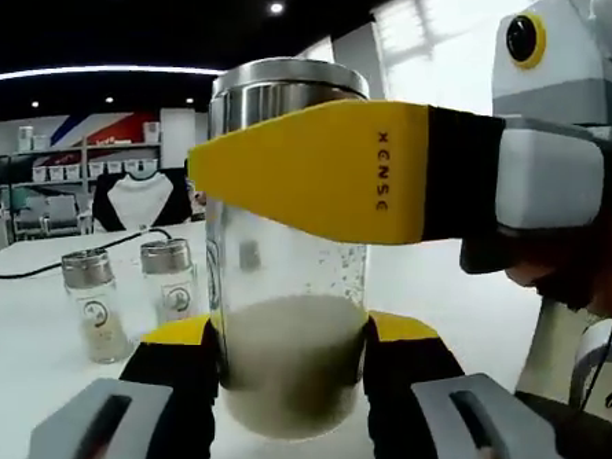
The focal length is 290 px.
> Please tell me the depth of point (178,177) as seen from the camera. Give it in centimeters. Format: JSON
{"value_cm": 115.9}
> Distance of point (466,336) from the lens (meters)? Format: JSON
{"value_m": 0.195}
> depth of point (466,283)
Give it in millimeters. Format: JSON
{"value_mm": 296}
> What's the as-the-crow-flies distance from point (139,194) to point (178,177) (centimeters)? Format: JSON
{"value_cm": 19.1}
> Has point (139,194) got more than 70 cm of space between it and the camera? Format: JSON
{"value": true}
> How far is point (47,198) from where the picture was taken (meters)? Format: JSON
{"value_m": 2.884}
